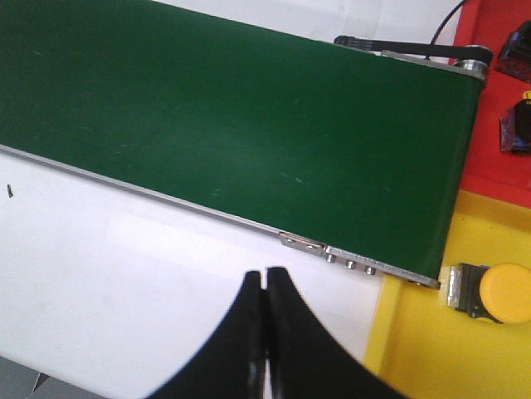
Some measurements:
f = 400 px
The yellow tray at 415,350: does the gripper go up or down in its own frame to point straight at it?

down

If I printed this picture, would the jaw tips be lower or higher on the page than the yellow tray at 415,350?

higher

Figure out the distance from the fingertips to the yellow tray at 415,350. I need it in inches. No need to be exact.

approx. 10 inches

